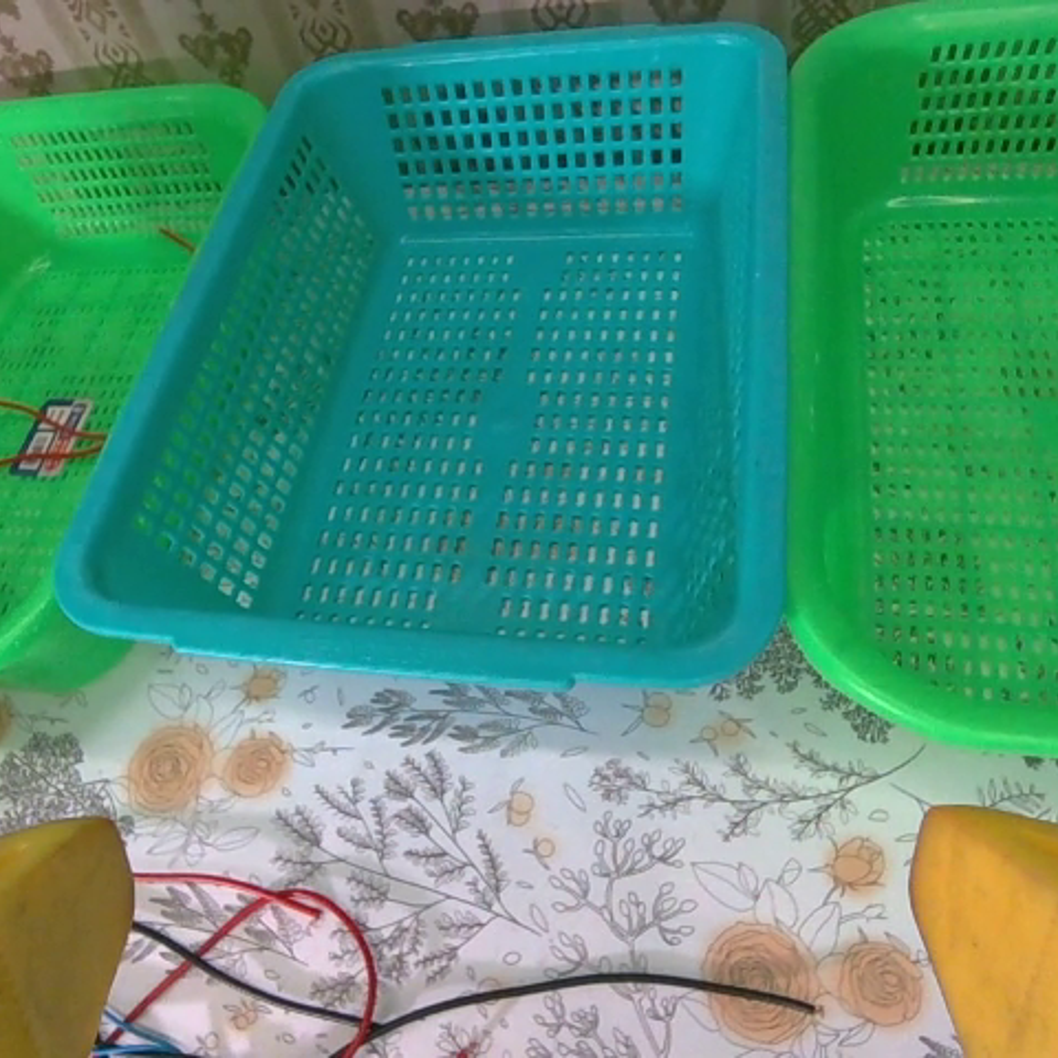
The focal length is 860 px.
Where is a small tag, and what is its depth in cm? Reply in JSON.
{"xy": [47, 441], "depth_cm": 49.6}
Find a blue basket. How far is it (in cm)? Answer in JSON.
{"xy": [452, 424], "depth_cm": 45.7}
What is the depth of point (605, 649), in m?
0.266
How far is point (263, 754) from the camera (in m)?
0.380
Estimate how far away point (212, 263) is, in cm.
39.8
